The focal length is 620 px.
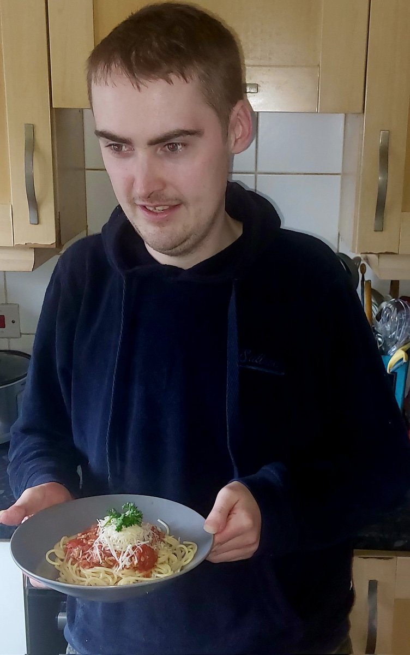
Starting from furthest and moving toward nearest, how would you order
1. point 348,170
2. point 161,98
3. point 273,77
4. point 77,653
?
point 348,170
point 273,77
point 77,653
point 161,98

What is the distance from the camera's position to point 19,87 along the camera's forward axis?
1196 millimetres

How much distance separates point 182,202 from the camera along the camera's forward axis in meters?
0.85

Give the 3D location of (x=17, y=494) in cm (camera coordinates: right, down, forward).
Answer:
(-29, 26, 98)

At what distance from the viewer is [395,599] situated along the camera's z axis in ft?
4.06

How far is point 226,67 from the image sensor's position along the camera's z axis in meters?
0.86

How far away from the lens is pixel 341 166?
154cm

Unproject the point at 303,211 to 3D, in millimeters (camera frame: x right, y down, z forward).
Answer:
(251, -294, 1585)

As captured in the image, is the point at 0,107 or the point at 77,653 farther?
the point at 0,107

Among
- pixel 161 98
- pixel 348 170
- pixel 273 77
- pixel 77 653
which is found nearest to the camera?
pixel 161 98

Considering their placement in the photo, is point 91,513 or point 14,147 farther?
point 14,147

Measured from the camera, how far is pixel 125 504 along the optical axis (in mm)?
873

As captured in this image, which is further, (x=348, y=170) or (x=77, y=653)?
(x=348, y=170)

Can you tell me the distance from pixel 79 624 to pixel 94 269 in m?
0.55

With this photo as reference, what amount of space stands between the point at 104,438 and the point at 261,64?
0.74 m

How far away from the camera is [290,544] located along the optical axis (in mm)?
866

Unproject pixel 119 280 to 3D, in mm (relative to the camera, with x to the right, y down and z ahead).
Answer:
(-134, -73, 974)

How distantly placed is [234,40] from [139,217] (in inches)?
12.0

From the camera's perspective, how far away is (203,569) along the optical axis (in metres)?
0.92

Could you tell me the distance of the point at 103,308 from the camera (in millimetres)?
979

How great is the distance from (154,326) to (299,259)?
24 centimetres

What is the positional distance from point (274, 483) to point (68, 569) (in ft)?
0.96

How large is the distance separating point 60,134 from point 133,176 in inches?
21.0
